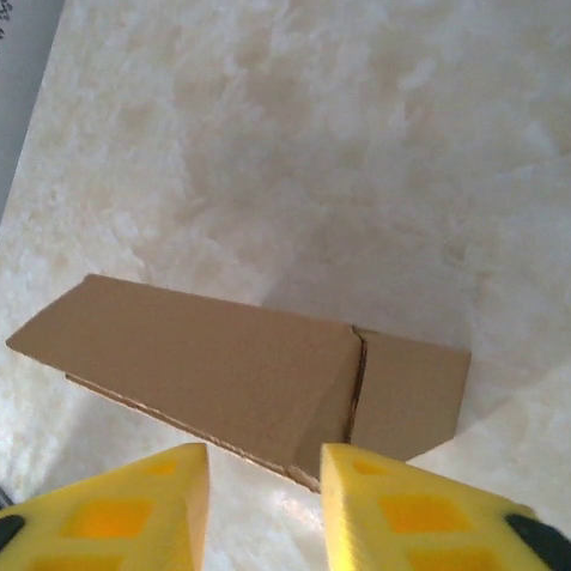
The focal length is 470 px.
- how much further does the gripper need to advance to be level with the box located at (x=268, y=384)
(in inches)
- approx. 1.9 inches
- hand lined up w/ the box to within 1.3 inches? Answer yes or no.
- yes
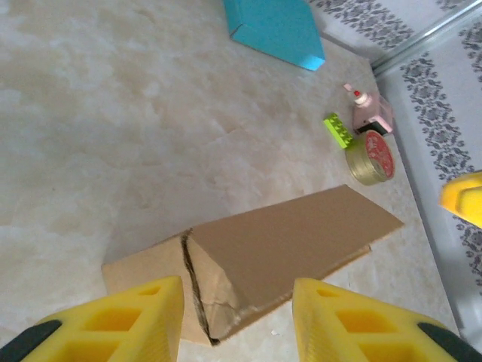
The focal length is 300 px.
- how much further does the gripper need to advance to be level with the brown paper box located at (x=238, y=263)
(in inches)
- approx. 1.2 inches
